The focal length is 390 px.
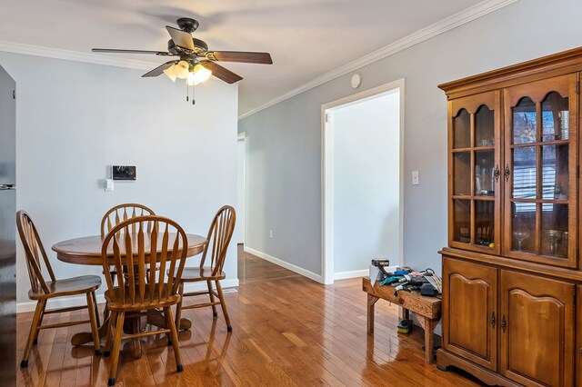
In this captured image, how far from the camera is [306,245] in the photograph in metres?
4.96

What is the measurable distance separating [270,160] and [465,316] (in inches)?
157

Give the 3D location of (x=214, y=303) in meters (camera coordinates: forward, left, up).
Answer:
(3.12, 0.62, -0.89)

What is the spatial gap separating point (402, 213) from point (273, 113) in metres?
3.03

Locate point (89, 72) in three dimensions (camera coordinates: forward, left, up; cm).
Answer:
(375, 196, 118)

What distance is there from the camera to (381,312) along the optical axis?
139 inches

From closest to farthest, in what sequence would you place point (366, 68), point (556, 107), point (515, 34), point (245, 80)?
1. point (556, 107)
2. point (515, 34)
3. point (366, 68)
4. point (245, 80)

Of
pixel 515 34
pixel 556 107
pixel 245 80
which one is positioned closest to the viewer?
pixel 556 107

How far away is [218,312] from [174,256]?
1341 mm

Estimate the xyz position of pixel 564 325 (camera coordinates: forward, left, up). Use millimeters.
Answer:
(1812, -1281, -620)

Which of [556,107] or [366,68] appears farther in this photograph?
[366,68]

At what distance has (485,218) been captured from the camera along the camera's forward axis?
226cm

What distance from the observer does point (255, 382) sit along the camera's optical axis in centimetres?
225

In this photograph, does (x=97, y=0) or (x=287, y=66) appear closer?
(x=97, y=0)

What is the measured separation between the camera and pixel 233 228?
3.04 meters

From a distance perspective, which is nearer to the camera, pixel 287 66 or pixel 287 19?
pixel 287 19

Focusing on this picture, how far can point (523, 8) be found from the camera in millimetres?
2410

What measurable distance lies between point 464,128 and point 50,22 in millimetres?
3097

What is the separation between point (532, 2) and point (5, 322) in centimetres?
320

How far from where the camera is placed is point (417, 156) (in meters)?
3.16

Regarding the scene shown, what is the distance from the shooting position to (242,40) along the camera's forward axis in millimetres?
3295

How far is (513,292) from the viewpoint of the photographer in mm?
2031

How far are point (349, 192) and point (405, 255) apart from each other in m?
1.66
